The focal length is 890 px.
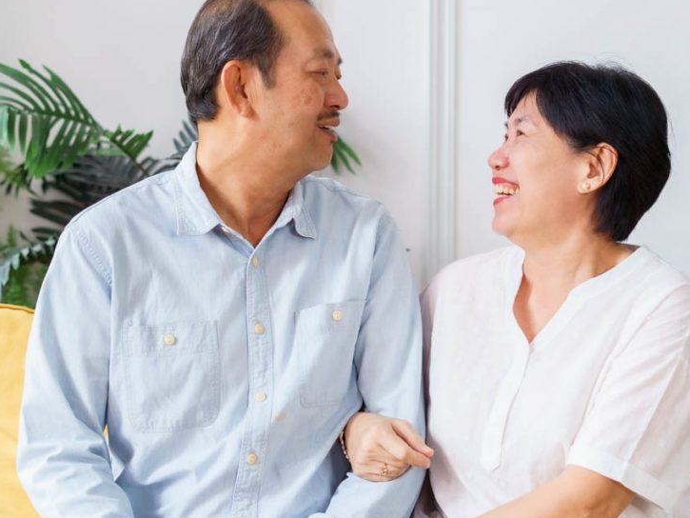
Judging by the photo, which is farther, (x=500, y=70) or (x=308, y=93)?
(x=500, y=70)

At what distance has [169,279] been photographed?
4.78 ft

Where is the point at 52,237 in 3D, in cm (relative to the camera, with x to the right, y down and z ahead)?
(-70, -5, 216)

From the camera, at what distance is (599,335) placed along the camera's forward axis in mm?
1375

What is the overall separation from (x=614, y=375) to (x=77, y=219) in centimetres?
88

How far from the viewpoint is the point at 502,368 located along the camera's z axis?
1460 millimetres

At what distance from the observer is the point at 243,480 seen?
1445 millimetres

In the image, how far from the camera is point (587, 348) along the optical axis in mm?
1376

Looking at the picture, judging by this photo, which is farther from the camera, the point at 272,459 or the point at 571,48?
the point at 571,48

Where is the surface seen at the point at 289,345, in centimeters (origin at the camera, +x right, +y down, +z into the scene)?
(-9, 14, 148)

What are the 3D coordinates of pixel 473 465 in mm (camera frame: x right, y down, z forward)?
(209, 334, 1444)

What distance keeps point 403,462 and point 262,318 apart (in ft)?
1.07

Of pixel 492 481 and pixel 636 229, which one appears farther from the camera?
pixel 636 229

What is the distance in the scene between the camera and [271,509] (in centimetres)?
146

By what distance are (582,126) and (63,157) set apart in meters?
1.22

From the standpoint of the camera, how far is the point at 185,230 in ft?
4.82

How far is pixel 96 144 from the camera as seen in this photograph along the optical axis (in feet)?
7.44

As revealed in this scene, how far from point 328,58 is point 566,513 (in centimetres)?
81

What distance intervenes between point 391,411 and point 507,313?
26 cm

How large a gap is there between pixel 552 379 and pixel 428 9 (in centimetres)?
125

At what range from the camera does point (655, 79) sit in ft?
7.55
